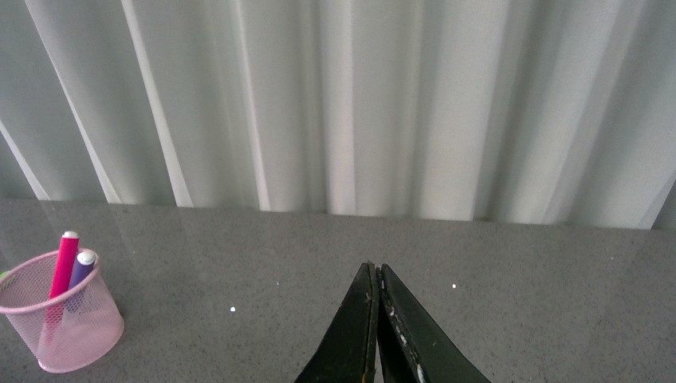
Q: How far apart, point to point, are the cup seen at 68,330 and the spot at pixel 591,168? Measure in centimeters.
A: ~75.5 centimeters
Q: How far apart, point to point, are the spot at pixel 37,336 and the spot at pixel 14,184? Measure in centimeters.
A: ~57.4 centimeters
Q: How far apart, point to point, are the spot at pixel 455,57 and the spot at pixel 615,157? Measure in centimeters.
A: ~31.7 centimeters
